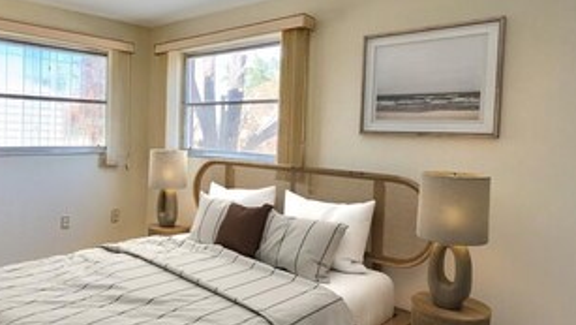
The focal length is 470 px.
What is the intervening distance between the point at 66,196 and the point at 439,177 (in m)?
3.01

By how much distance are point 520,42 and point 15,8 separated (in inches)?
136

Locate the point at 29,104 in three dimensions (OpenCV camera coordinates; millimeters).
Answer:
(-2214, -497, 3586)

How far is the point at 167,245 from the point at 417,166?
1.61 meters

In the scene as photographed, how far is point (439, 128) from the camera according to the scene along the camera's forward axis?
3005 millimetres

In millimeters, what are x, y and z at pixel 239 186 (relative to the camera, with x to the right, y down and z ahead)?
(-434, 197, 3793)

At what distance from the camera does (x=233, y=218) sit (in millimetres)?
2955

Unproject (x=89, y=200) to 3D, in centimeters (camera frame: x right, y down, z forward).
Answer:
(-185, 35, 402)

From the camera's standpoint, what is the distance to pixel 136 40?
4345 mm

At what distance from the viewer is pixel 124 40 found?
13.8 ft

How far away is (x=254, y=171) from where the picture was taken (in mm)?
3709

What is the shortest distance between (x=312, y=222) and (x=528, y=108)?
4.14ft

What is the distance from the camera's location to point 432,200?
2.47 m

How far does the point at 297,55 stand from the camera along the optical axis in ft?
11.3

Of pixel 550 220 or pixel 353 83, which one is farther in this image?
pixel 353 83

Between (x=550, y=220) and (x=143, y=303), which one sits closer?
(x=143, y=303)

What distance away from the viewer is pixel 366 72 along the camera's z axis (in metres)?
3.24

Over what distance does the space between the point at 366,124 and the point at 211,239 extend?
4.16ft

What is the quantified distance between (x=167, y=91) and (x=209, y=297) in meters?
2.69

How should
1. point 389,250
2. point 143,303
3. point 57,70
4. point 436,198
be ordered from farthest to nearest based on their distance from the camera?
1. point 57,70
2. point 389,250
3. point 436,198
4. point 143,303

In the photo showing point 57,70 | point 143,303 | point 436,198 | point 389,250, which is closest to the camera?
point 143,303

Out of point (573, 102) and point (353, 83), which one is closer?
point (573, 102)

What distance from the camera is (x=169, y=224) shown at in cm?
378
